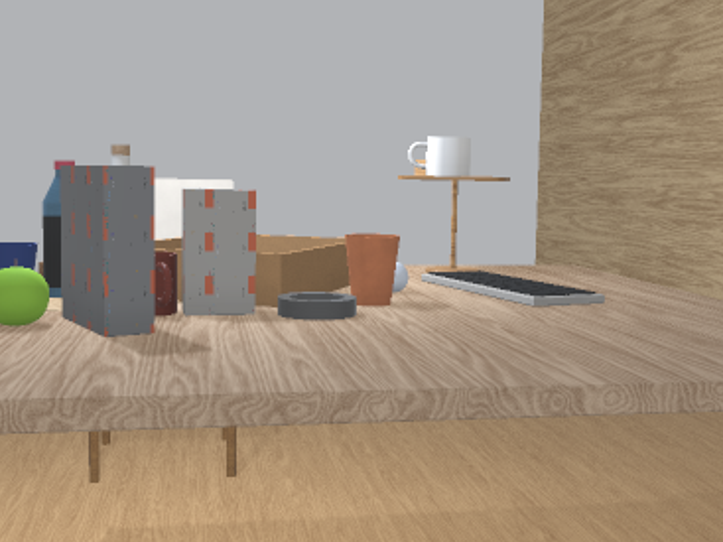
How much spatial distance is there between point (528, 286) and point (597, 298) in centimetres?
11.6

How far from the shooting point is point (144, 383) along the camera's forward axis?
834 millimetres

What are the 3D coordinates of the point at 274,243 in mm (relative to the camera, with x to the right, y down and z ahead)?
(-161, -51, 1744)

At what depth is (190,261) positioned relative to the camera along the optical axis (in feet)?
4.038

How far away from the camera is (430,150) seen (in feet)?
5.990

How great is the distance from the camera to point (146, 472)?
273.7cm

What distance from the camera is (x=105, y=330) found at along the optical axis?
1.064 meters

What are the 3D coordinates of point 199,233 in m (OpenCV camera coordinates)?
(-0.212, -0.049, 1.230)

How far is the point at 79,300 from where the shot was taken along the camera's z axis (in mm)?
1137

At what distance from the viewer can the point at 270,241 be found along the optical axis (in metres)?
1.747

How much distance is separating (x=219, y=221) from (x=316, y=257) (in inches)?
9.68

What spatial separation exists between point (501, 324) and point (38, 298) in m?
0.574

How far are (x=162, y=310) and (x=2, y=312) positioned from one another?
206 millimetres

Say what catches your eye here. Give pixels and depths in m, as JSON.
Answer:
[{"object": "mug", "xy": [446, 156], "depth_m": 1.805}, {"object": "keyboard", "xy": [513, 288], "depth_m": 1.466}, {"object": "box", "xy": [219, 253], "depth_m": 1.238}]

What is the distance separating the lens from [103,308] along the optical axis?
3.486 feet
